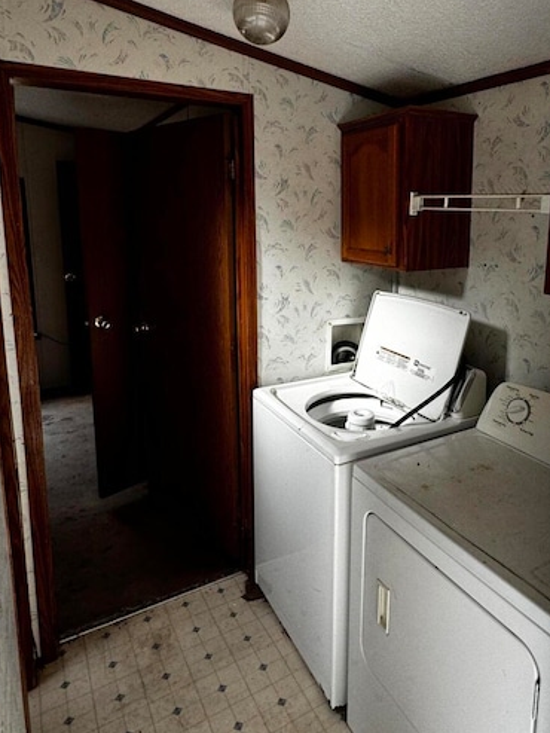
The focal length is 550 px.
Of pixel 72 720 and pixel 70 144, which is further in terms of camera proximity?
pixel 70 144

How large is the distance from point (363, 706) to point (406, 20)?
210cm

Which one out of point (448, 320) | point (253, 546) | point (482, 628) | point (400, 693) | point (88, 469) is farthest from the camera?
point (88, 469)

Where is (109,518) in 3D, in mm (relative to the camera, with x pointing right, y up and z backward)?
(-830, -743, -3091)

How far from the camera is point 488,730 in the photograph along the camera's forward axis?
1.28 m

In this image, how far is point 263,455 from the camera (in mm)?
2249

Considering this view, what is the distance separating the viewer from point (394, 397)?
2.17 metres

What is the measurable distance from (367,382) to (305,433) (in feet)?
1.81

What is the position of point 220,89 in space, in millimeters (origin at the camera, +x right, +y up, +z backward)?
(-200, 1044, -1941)

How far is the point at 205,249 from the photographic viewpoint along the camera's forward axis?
7.63 feet

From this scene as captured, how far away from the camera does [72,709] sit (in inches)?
83.3

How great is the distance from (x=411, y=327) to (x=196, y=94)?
1.22 metres

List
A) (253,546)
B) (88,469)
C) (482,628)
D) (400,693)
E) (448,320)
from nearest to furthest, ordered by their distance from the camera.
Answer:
1. (482,628)
2. (400,693)
3. (448,320)
4. (253,546)
5. (88,469)

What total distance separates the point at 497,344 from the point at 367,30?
1255 mm

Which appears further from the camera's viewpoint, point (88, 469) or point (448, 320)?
point (88, 469)

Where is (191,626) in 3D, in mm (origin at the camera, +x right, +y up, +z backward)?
(-309, -995, -2393)

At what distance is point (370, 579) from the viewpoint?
1.65 m

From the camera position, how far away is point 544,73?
5.41 ft

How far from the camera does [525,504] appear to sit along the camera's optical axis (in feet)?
4.74

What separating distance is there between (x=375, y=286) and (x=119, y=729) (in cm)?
187

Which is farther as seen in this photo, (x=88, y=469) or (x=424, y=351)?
(x=88, y=469)

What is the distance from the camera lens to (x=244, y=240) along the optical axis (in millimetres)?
2127

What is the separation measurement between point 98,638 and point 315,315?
151 centimetres
